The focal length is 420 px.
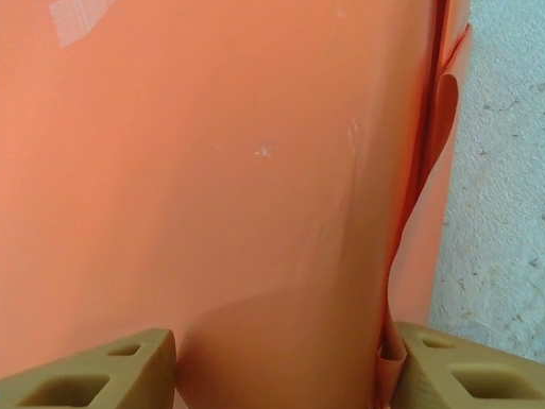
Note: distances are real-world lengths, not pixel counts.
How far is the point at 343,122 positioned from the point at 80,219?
8.4 centimetres

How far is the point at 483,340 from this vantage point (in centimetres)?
12.5

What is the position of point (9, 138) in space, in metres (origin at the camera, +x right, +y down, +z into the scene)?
(-0.094, -0.024, 0.146)

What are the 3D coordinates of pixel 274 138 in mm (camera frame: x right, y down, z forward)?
(0, -14, 86)

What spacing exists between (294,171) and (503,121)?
8.4 centimetres

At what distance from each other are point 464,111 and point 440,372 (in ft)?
0.308

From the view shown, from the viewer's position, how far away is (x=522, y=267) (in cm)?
12.1

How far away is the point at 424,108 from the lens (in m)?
0.087

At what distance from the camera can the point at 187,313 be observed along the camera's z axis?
94 mm

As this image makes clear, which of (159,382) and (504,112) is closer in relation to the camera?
(159,382)

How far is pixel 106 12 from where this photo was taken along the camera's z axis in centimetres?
12.2

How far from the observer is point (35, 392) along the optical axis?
0.067 meters

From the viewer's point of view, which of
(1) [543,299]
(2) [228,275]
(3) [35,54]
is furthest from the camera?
(3) [35,54]

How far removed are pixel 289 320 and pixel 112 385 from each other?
0.033 meters

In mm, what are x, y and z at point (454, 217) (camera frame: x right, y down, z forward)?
(58, 4, 133)

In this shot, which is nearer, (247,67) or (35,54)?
(247,67)

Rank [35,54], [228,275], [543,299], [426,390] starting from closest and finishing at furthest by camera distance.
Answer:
[426,390], [228,275], [543,299], [35,54]

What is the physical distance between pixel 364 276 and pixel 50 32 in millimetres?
132

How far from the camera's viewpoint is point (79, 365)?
0.075 m

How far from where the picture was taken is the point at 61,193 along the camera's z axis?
127 millimetres

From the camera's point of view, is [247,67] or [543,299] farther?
[543,299]

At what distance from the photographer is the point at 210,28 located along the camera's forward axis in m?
0.098
